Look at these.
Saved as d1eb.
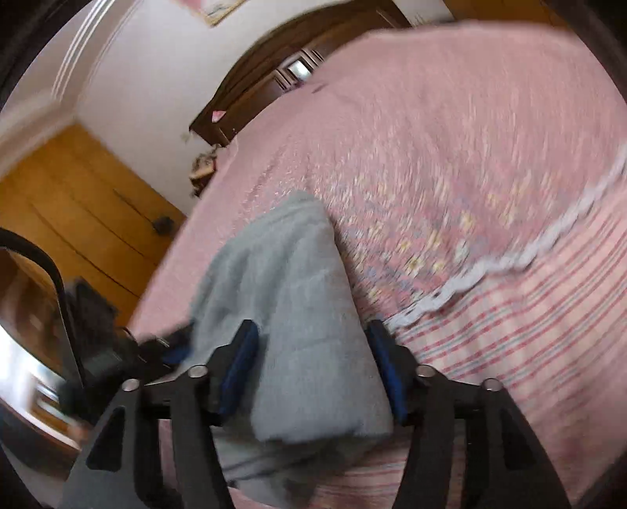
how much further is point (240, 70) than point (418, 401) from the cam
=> Just about 135.5 cm.
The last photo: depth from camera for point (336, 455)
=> Maybe 9.3 cm.
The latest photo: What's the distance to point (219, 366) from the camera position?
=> Maybe 8.6 cm.
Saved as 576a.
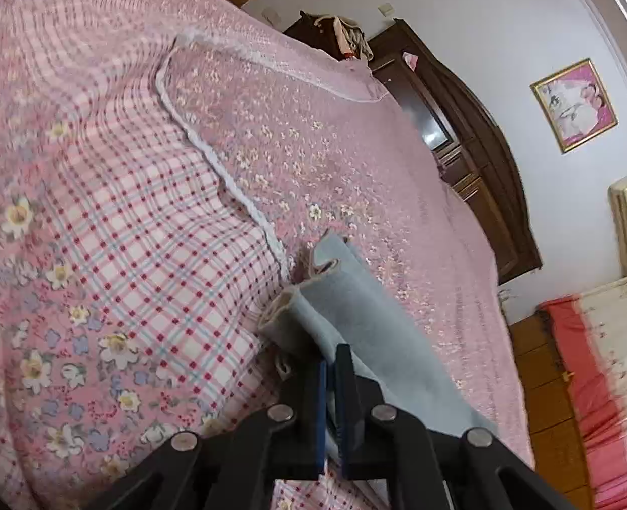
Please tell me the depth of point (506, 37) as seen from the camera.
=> I'd say 137.5 cm.
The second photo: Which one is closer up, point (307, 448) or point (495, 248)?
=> That would be point (307, 448).
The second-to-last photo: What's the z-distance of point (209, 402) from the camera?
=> Maybe 6.8 cm.
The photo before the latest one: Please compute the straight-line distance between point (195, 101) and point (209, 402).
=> Close to 232.5 cm.
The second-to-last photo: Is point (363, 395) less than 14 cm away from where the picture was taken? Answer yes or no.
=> yes
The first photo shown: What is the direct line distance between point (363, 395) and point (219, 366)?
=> It comes to 5.8 cm.
